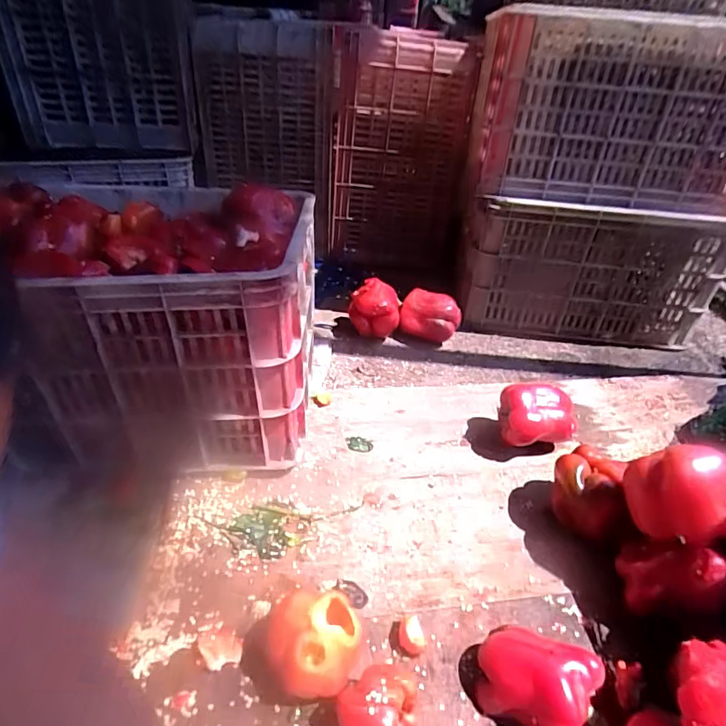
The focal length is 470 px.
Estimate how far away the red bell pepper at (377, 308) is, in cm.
97.7
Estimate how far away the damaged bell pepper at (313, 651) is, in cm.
46.4
